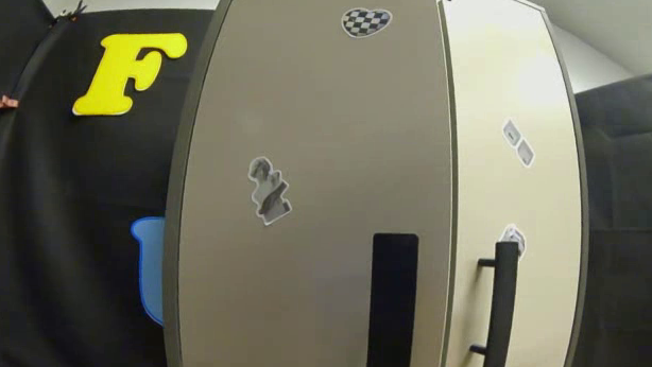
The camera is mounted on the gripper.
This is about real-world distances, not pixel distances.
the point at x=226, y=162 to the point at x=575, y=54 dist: 2147 millimeters
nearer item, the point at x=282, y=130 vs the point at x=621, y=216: the point at x=282, y=130
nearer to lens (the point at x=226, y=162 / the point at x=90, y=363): the point at x=226, y=162
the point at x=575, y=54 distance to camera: 1496 millimeters
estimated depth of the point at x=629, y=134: 886 millimeters
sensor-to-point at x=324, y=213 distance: 275 millimeters
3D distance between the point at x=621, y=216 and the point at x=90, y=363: 1742 millimeters
